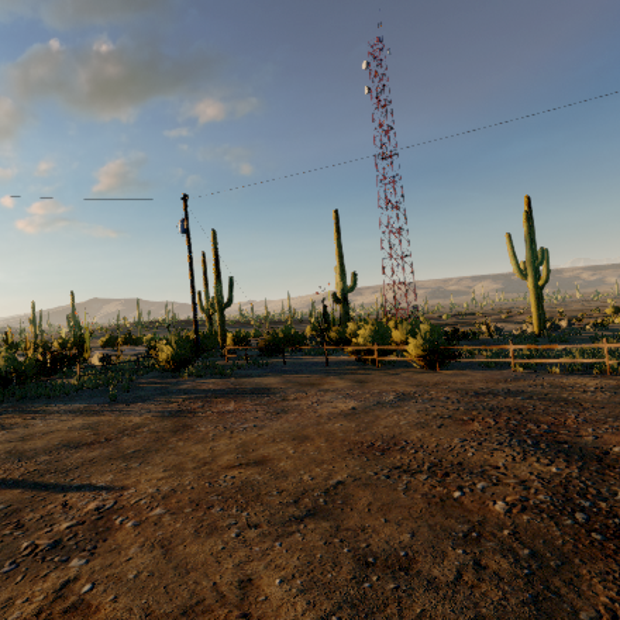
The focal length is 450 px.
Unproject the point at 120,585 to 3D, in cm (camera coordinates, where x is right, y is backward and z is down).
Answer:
(-148, -336, 214)

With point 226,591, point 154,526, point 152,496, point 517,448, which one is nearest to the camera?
point 226,591

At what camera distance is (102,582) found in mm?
3411

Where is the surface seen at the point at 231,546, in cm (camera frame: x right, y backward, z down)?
(-69, -385, 205)

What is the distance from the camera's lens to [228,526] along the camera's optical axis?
422 centimetres

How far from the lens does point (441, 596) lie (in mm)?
3068

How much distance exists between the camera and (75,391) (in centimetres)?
1512

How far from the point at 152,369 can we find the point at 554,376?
16257 mm

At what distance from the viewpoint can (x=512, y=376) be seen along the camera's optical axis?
44.8 feet

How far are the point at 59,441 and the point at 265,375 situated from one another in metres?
9.79

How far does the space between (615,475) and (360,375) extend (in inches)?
457

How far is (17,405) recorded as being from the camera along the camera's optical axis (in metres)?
13.3

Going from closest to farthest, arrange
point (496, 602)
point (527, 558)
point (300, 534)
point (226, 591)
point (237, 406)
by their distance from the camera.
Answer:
point (496, 602) < point (226, 591) < point (527, 558) < point (300, 534) < point (237, 406)

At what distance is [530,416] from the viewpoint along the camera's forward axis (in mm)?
7961

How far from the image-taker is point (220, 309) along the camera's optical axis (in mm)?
32346

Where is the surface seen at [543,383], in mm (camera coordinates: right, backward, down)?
(5776, -11968, 1898)

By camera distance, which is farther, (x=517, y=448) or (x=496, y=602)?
(x=517, y=448)

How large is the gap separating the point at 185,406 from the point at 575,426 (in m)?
8.39

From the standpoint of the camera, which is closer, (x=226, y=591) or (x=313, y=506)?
(x=226, y=591)

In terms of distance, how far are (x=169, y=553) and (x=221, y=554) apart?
499 millimetres

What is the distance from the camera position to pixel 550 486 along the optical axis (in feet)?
15.7

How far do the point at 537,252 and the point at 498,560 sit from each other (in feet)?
112
